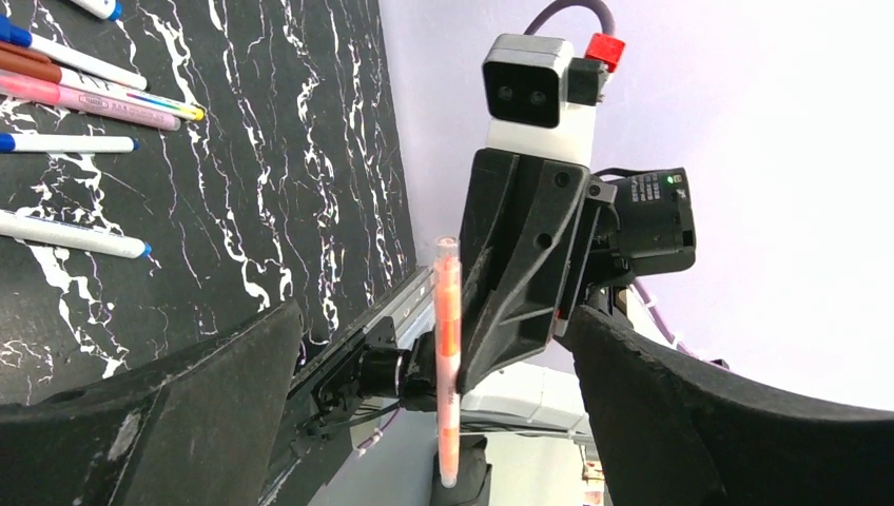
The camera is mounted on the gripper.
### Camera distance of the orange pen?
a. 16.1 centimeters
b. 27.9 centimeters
a

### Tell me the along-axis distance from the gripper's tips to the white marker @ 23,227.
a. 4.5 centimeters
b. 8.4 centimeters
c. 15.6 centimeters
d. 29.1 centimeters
b

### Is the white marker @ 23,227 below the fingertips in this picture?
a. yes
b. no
b

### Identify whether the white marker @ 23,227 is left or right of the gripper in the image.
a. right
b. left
b

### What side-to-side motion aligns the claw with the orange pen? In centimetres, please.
Right: 0.5 centimeters

